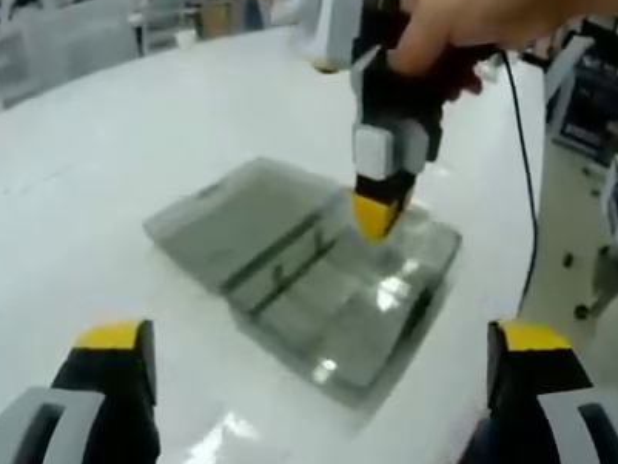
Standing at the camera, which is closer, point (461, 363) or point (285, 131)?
point (461, 363)

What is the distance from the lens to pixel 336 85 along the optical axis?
0.659m

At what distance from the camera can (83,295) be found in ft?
0.812

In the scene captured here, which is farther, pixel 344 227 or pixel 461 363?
pixel 344 227

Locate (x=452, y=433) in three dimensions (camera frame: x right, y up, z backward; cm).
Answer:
(9.6, -14.4, -18.0)

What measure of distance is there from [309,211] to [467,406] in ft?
0.731

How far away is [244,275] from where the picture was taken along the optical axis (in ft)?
0.759

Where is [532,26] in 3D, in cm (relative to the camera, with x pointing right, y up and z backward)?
(11.7, 10.1, -11.5)

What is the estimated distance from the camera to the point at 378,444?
0.180 m

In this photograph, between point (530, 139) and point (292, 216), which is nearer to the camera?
point (292, 216)

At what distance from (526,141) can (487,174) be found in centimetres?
21.2

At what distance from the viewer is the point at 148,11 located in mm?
2122

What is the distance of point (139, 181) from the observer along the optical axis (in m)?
0.376

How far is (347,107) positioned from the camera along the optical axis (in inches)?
22.23

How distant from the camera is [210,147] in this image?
442mm

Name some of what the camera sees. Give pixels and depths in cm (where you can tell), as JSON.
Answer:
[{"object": "box", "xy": [287, 282], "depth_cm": 27.5}, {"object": "white table", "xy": [10, 228]}]

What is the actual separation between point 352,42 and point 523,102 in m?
0.814

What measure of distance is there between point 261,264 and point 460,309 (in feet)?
0.564
